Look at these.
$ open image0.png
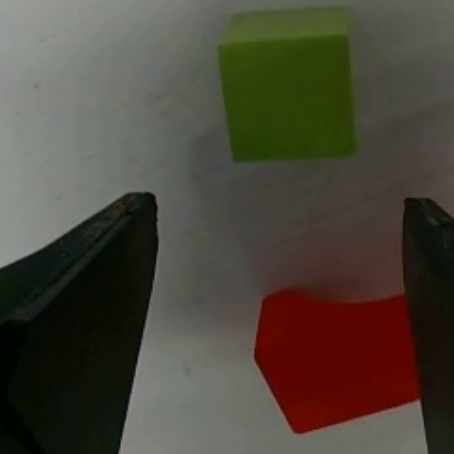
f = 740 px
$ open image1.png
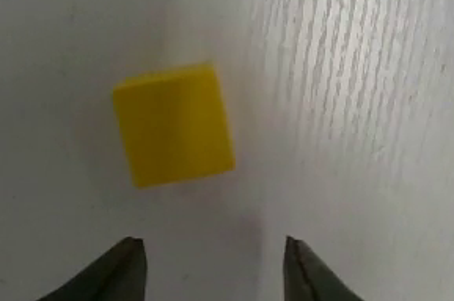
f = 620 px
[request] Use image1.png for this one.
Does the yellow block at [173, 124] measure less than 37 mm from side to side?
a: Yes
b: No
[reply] a
